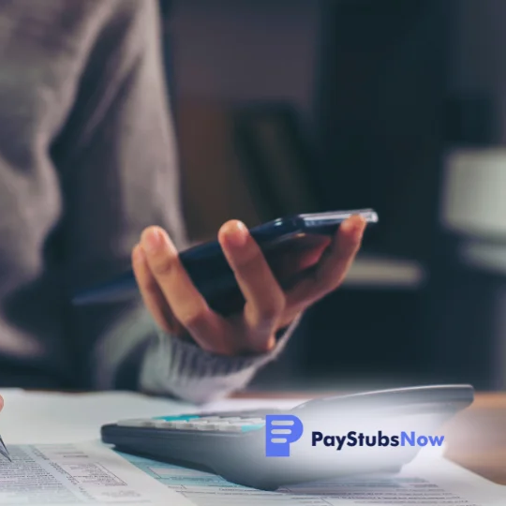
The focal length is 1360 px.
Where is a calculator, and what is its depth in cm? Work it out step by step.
Position in the image: (300, 436)
Edges: (103, 441), (471, 402)
Size in the image = √((471 - 103)² + (441 - 402)²) = 370 px
Actual size ≈ 16.2 cm
Distance = focal length × actual size / size in the image = 1360 × 16.2 / 370 = 59.5 cm
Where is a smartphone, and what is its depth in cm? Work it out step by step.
Position in the image: (218, 268)
Edges: (72, 302), (376, 215)
Size in the image = √((376 - 72)² + (302 - 215)²) = 316 px
Actual size ≈ 15.6 cm
Distance = focal length × actual size / size in the image = 1360 × 15.6 / 316 = 67.1 cm
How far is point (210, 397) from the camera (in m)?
0.78
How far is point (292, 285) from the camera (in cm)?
70.4
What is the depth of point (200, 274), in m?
0.69
